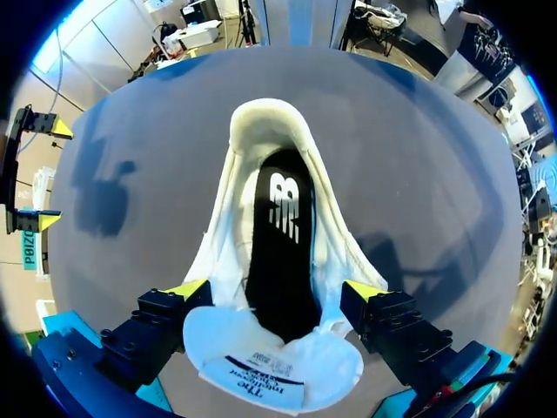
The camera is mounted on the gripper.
1. Camera distance of the point at column 167, row 247?
A) 48mm
B) 206mm
C) 100mm
D) 426mm
B)
2. In this image, is the point at column 184, row 313 over 30mm away from the camera?
A) Yes
B) No
A)
3. is the point at column 244, row 84 nearer to camera compared to the point at column 401, row 259
A) No
B) Yes
A)
4. Work out how far the point at column 244, row 84 is from the point at column 362, row 120.
A) 67mm
B) 40mm
C) 186mm
D) 112mm
C)
5. Find the distance between the point at column 187, row 91 and the camera.
A) 431mm
B) 242mm
C) 766mm
B)
6. What distance is the point at column 160, row 243 from the camera at?
A) 581mm
B) 347mm
C) 207mm
D) 973mm
C)
7. Say the depth of the point at column 362, row 120.
A) 213mm
B) 129mm
A)
8. How far off is the point at column 167, row 247 from the point at column 184, row 313?
A) 48mm
B) 172mm
C) 25mm
D) 91mm
B)
